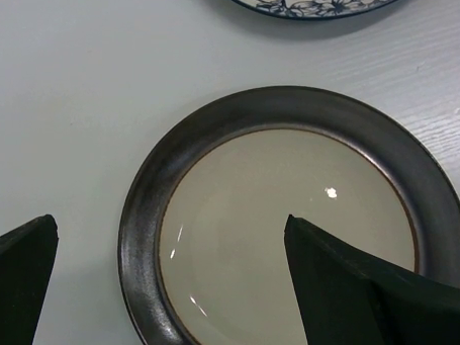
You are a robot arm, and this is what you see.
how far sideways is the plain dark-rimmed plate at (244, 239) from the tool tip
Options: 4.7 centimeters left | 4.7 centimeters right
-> 4.7 centimeters right
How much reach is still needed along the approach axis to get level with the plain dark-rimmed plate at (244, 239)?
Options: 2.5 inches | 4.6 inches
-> 2.5 inches
